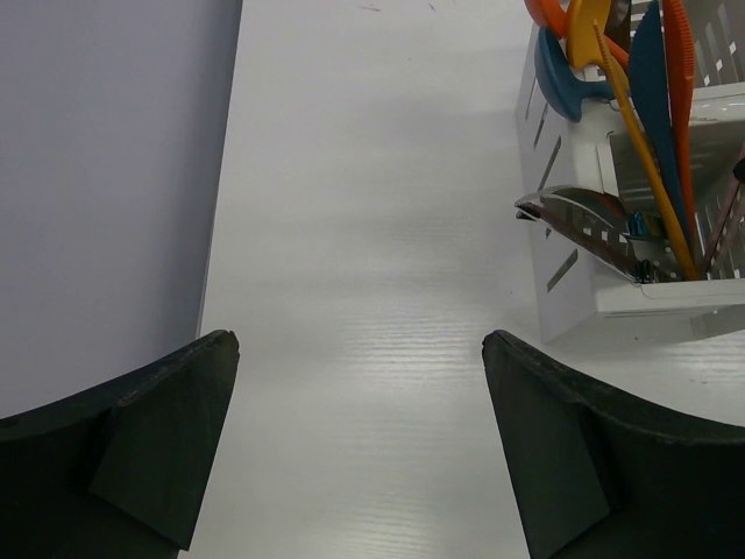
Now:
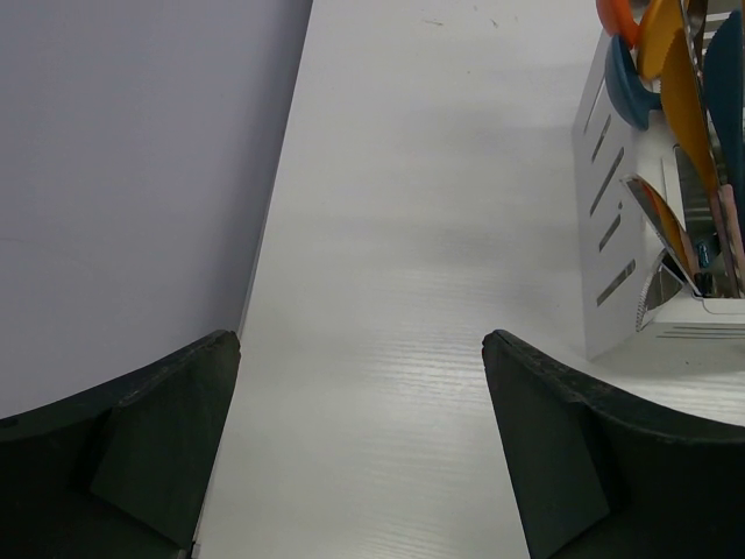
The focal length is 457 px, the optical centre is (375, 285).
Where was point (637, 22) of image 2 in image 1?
[564, 9]
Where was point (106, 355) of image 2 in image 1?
[50, 385]
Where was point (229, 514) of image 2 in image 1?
[201, 529]
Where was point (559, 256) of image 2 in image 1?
[510, 242]
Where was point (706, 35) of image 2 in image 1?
[633, 17]
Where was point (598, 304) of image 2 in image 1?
[549, 289]
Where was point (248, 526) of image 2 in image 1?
[221, 540]
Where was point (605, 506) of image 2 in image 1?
on the gripper
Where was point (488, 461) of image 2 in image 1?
[454, 451]
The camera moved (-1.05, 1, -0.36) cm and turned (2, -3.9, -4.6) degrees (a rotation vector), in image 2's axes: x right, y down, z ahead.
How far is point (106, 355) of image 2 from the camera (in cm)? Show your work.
Match in image 1: (50, 385)
Lens distortion: small
Corrected for the turn = (50, 385) rotated by (-2, 3.9, 4.6) degrees = (85, 373)
Disparity in x = 85 − 106 = -21 px
Pixels from centre = 85 − 375 = -290 px
Depth = (focal length × move right − pixels from centre × move ahead) ÷ disparity = (457 × (-1.05) − (-290) × (-0.36)) ÷ (-21) = (-479.85 − 104.4) ÷ (-21) = -584.25 ÷ (-21) = 27.8 cm
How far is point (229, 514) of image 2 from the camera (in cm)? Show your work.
Match in image 1: (201, 529)
Lens distortion: small
Corrected for the turn = (201, 529) rotated by (-2, 3.9, 4.6) degrees = (214, 530)
Disparity in y = 530 − 514 = 16 px
Pixels from centre = 530 − 285 = 245 px
Depth = (focal length × move down − pixels from centre × move ahead) ÷ disparity = (457 × 1 − 245 × (-0.36)) ÷ 16 = (457 − (-88.2)) ÷ 16 = 545.2 ÷ 16 = 34.1 cm
